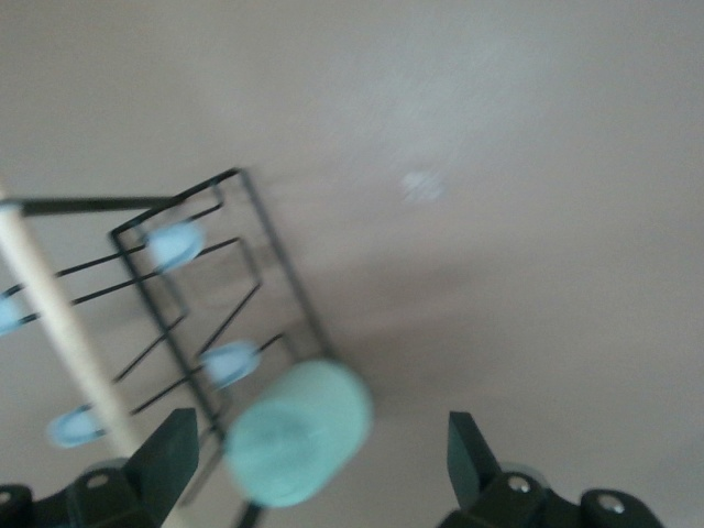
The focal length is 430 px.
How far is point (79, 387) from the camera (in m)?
0.403
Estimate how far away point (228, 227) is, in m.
0.363
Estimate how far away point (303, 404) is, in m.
0.267
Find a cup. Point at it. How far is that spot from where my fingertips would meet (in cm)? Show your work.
Where the fingertips would meet: pixel (326, 420), depth ≈ 16.4 cm
Cup: pixel (294, 433), depth ≈ 25.6 cm
Ahead = object depth - fingertip depth = 25.6 - 16.4 = 9.2 cm
Right of the fingertips ≈ -2.6 cm
Down from the fingertips ≈ 4.2 cm
Distance = √(ahead² + right² + down²) = √(9.2² + (-2.6)² + 4.2²) = 10.4 cm
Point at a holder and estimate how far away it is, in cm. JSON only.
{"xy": [208, 293], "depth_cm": 37.5}
